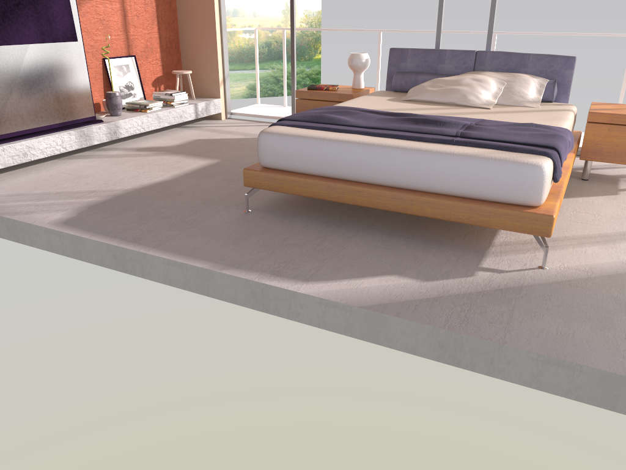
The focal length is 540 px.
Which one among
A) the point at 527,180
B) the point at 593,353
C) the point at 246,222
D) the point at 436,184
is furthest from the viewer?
the point at 246,222

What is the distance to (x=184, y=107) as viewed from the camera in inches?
247

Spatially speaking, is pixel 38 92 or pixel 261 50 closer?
pixel 38 92

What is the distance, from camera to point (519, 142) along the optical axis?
3.14 m

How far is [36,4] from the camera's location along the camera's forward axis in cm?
463

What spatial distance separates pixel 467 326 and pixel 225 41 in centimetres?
540

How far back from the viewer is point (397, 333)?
2.51 metres

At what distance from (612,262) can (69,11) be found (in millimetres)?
4827

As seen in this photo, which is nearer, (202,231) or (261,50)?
(202,231)

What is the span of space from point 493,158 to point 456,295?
2.66ft

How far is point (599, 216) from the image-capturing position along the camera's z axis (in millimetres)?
3691

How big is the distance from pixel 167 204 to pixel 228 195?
0.46 m

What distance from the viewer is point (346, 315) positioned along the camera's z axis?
8.57ft

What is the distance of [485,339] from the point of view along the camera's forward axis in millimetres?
2317

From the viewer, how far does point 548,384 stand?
2.24 m

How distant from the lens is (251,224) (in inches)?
140

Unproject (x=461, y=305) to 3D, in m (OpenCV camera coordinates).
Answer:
(0.71, 0.33, 2.59)

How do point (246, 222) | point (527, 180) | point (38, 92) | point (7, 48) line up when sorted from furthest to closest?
point (38, 92) → point (7, 48) → point (246, 222) → point (527, 180)

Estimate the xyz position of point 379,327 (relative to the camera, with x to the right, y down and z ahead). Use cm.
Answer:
(31, 43, 254)

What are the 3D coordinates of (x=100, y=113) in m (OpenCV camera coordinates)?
(-2.28, -1.30, 5.83)

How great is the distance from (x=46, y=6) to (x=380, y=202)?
356 cm

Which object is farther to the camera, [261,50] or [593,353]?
[261,50]

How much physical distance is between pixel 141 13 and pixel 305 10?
1906 centimetres
